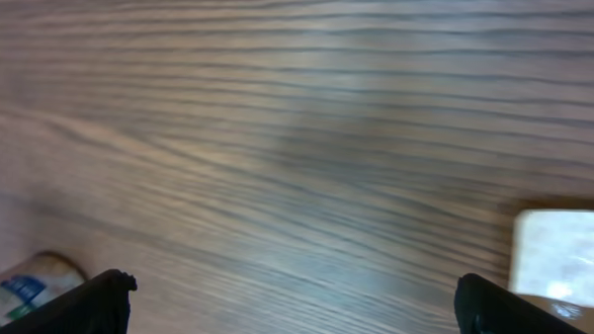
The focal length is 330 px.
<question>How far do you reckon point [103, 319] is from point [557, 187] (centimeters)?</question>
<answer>19.4 cm</answer>
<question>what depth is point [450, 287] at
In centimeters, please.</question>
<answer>18.8 cm</answer>
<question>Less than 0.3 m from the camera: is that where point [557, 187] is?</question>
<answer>yes</answer>
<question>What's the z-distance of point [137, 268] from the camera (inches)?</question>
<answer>9.7 in</answer>
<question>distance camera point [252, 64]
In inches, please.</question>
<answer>7.1 in</answer>
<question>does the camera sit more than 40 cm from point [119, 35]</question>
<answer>no</answer>
